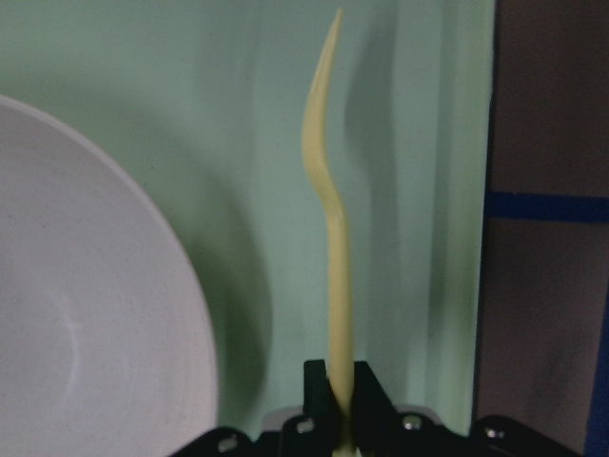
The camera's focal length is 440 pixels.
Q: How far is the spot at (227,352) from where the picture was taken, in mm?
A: 179
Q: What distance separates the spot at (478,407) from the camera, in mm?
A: 176
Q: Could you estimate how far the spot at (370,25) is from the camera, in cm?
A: 16.2
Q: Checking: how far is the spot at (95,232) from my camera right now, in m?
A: 0.169
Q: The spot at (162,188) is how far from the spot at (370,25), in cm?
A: 10.0
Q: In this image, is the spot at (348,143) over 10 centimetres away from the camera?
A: yes
